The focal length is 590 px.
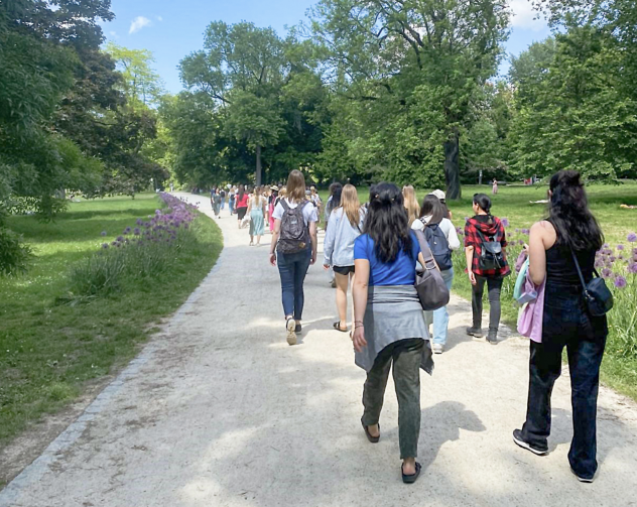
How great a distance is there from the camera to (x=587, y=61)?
29406mm

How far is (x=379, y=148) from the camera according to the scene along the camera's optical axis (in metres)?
33.2

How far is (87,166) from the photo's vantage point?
22.6 m

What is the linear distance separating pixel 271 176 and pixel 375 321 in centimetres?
6044

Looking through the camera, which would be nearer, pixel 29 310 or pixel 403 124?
pixel 29 310

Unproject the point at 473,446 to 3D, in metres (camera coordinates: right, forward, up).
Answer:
(1.02, 3.88, -1.27)

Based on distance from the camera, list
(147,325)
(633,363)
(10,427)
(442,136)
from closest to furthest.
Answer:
(10,427) → (633,363) → (147,325) → (442,136)

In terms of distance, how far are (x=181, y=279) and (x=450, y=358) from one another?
21.5 feet

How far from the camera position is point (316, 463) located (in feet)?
12.0

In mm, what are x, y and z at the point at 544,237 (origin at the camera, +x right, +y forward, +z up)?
(1346, 3498, 96)

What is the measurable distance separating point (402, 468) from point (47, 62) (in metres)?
8.41

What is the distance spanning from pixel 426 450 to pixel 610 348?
3.02 m

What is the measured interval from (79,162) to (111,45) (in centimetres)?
4898

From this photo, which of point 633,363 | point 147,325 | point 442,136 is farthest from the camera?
point 442,136

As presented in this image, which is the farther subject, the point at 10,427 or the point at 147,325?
the point at 147,325

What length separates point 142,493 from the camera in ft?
10.9

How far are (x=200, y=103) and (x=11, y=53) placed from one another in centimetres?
5548

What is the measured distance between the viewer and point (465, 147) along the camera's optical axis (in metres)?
37.0

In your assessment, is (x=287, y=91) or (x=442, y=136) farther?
(x=287, y=91)

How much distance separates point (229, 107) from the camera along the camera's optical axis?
5884 centimetres

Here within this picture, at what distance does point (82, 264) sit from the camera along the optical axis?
33.2ft

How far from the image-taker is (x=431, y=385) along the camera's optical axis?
508 cm

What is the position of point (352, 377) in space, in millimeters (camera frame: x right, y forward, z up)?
(306, 5332, -1124)
